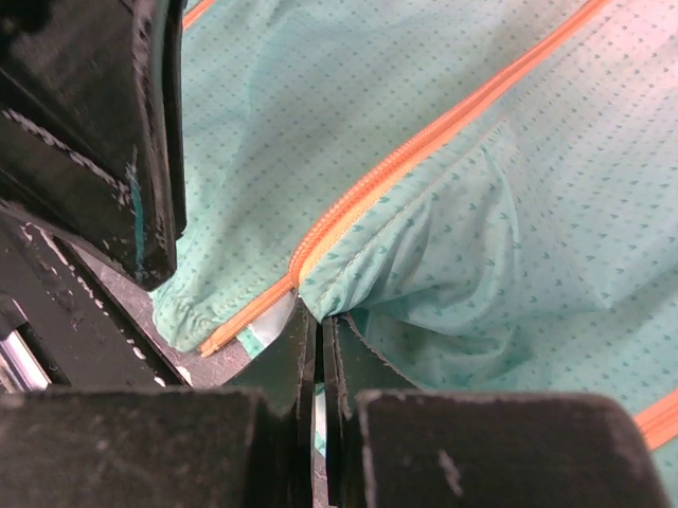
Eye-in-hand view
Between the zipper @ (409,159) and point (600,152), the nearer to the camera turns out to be the zipper @ (409,159).
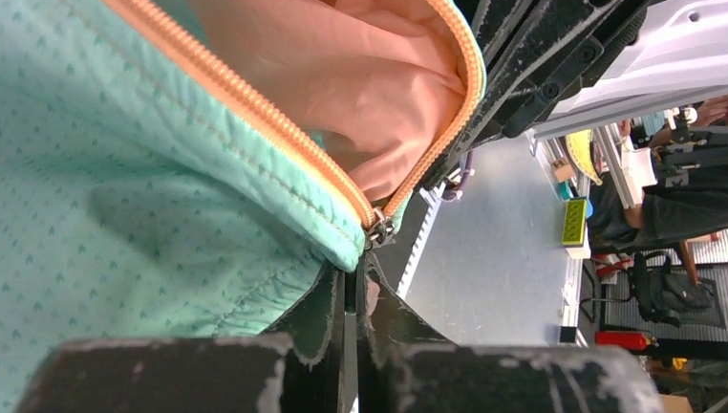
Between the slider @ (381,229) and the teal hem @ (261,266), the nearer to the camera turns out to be the slider.
